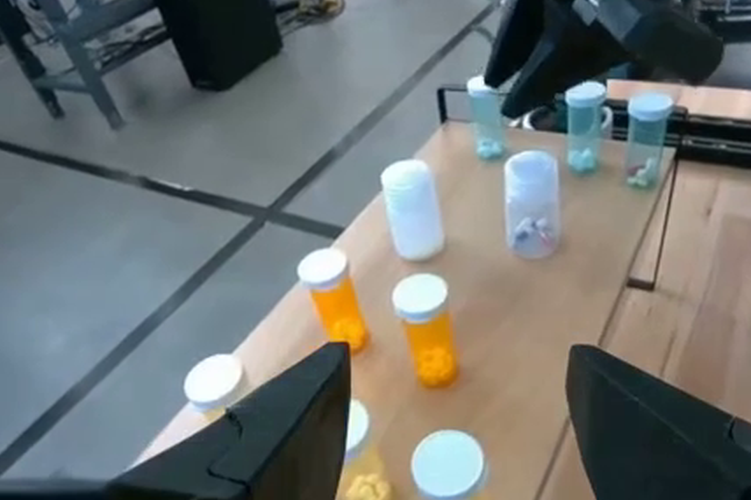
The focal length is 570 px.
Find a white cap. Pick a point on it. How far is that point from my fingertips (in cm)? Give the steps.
Where the fingertips would meet: at (470, 372), depth ≈ 11.0 cm
White cap: at (446, 460), depth ≈ 20.2 cm
Ahead = object depth - fingertip depth = 20.2 - 11.0 = 9.2 cm
Right of the fingertips ≈ 0.0 cm
Down from the fingertips ≈ 4.8 cm
Total distance = √(ahead² + right² + down²) = √(9.2² + 0.0² + 4.8²) = 10.4 cm
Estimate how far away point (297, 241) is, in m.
2.110
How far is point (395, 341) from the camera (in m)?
0.328
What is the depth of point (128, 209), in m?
2.485
